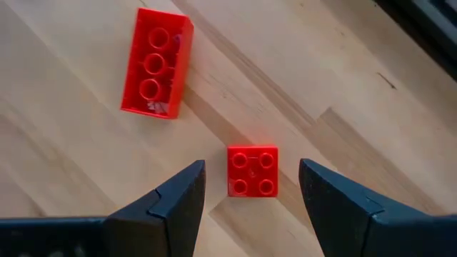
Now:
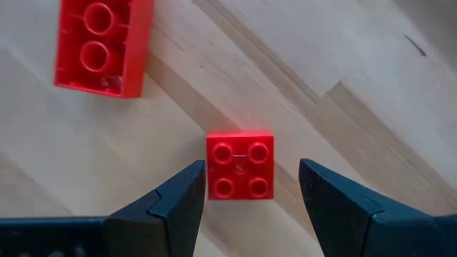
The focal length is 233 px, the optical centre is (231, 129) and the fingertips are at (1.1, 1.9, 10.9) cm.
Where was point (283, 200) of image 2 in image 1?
[285, 199]
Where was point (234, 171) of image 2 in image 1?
[248, 174]
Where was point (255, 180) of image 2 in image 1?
[264, 181]
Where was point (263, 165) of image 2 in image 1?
[269, 169]
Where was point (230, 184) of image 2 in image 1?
[245, 184]
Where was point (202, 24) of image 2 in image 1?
[225, 65]
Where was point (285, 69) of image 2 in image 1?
[287, 98]
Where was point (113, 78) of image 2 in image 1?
[160, 104]
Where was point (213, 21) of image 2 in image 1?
[232, 62]
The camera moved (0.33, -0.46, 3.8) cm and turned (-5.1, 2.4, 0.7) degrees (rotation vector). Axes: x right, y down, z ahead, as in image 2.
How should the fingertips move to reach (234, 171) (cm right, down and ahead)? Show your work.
Match in image 1: (248, 174)
Lens distortion: small
Corrected for the turn = (248, 174) rotated by (5.1, -2.4, -0.7) degrees = (238, 153)
Shift in y = 153 - 171 = -18 px
Pixels from centre = 153 - 129 = 24 px
Depth = (focal length * move down - pixels from centre * move ahead) / shift = (233 * (-0.46) - 24 * 3.8) / (-18) = (-107.18 - 91.2) / (-18) = -198.38 / (-18) = 11.0 cm
Right of the camera = (x - centre x) * depth / focal length = (234 - 231) * 11.0 / 233 = 0.1 cm
Down from the camera = (y - centre y) * depth / focal length = (171 - 129) * 11.0 / 233 = 2.0 cm
Offset = (right, down, depth) - fingertips = (0.1, 2.0, 11.0) - (1.1, 1.9, 10.9) = (-1.0, 0.1, 0.1) cm
Is that point where the fingertips would close? yes
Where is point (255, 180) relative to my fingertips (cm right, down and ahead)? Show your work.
Match in image 1: (264, 181)
Lens distortion: small
Corrected for the turn = (264, 181) rotated by (5.1, -2.4, -0.7) degrees = (254, 159)
Shift in y = 159 - 180 = -21 px
Pixels from centre = 159 - 129 = 30 px
Depth = (focal length * move down - pixels from centre * move ahead) / shift = (233 * (-0.46) - 30 * 3.8) / (-21) = (-107.18 - 114) / (-21) = -221.18 / (-21) = 10.5 cm
Right of the camera = (x - centre x) * depth / focal length = (255 - 231) * 10.5 / 233 = 1.1 cm
Down from the camera = (y - centre y) * depth / focal length = (180 - 129) * 10.5 / 233 = 2.3 cm
Offset = (right, down, depth) - fingertips = (1.1, 2.3, 10.5) - (1.1, 1.9, 10.9) = (0.0, 0.4, -0.4) cm
Is that point where the fingertips would close? yes
